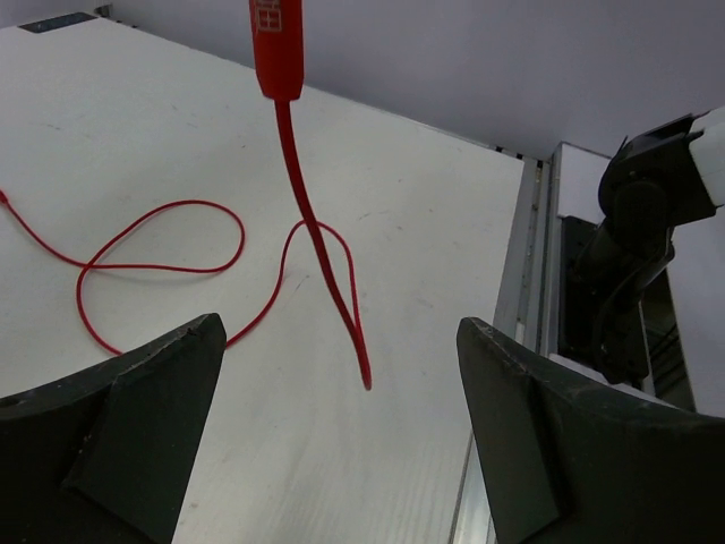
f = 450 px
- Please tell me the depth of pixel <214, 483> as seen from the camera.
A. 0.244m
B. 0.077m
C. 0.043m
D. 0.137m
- A. 0.244m
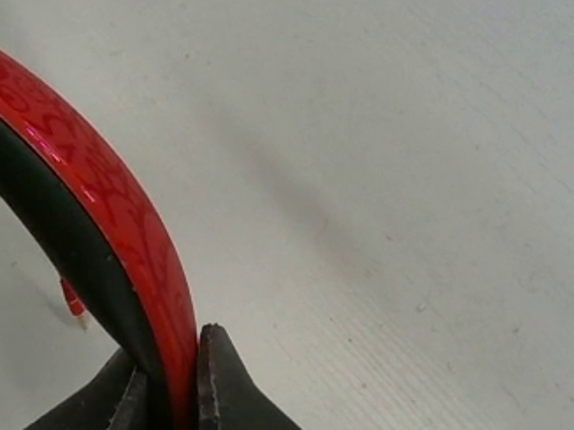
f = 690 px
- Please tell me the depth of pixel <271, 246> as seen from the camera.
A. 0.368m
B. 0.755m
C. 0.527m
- A. 0.368m
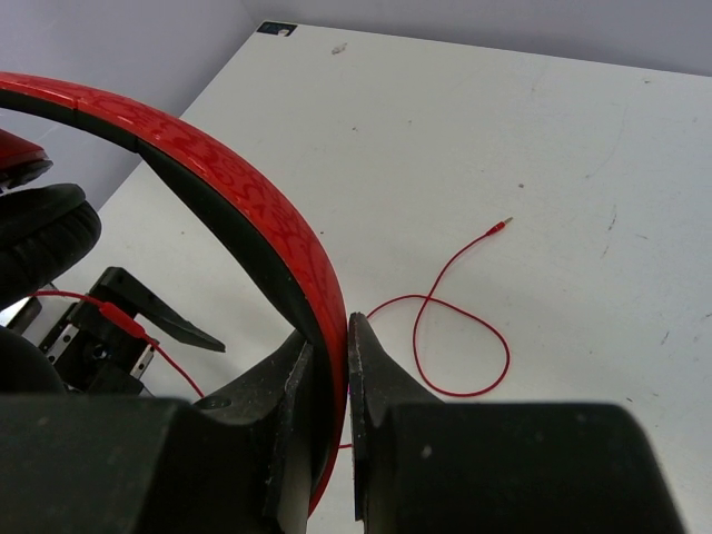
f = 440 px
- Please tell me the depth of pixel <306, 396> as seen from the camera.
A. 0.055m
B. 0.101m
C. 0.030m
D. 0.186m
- B. 0.101m
